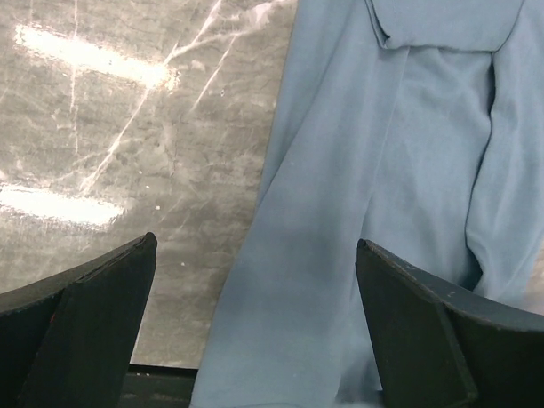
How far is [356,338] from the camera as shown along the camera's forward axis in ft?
0.985

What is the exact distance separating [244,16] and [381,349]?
0.216 metres

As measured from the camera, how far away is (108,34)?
0.211 metres

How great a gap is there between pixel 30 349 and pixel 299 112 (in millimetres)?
217

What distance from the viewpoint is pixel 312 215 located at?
269 mm

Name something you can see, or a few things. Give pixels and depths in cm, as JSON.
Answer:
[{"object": "shirt", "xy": [413, 148], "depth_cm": 28.4}]

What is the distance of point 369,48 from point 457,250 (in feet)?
0.632

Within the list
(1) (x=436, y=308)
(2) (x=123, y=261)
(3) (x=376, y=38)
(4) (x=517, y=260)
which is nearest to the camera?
(1) (x=436, y=308)

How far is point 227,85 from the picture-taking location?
0.236 m

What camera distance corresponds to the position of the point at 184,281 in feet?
0.822

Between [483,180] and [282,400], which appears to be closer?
[282,400]

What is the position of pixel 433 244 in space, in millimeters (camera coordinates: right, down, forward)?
(142, 36, 306)

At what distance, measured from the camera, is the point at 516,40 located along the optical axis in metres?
0.293

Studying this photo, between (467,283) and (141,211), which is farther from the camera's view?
(467,283)

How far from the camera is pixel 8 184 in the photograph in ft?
0.689

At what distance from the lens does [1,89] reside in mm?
201

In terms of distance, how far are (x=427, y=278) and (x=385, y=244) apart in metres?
0.199

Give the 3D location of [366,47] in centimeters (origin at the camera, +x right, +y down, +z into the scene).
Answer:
(7.0, -11.6, 25.8)
